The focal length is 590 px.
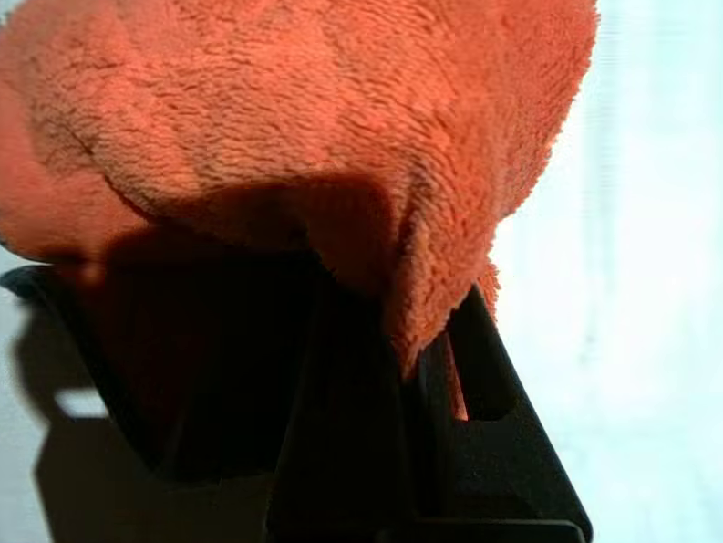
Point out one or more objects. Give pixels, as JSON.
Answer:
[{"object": "fluffy orange cloth", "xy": [266, 119]}]

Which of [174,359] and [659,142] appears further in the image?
[659,142]

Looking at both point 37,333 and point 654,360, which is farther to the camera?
point 654,360

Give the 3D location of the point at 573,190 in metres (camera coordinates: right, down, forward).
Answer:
(0.060, -0.023, 0.169)

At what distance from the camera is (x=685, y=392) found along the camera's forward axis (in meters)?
0.178

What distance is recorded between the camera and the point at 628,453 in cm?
17.5

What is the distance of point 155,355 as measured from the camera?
136mm

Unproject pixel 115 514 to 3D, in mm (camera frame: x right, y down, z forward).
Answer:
(-63, 62, 149)

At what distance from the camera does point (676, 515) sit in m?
0.181

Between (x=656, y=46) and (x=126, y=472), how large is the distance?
18.8 cm

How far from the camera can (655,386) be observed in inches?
6.93

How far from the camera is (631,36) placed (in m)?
0.172

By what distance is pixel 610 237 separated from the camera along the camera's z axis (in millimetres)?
172

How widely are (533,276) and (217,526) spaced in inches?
4.28

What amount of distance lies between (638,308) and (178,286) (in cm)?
12.8

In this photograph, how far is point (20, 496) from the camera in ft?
0.466

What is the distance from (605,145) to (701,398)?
80 mm
